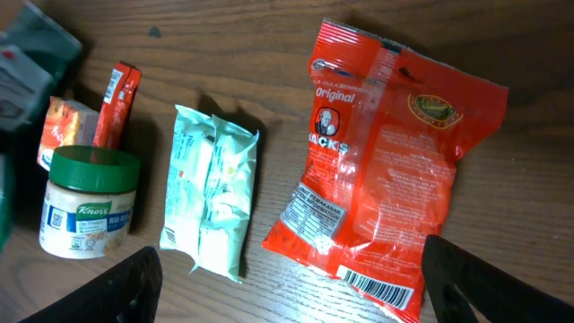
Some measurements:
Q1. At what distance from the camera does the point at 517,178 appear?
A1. About 6.5 in.

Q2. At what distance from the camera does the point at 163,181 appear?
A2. About 10.6 in.

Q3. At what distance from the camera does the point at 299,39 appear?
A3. About 8.4 in.

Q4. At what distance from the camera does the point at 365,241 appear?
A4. About 6.3 in.

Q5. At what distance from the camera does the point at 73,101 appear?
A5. About 11.6 in.

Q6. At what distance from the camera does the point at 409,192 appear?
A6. About 5.9 in.

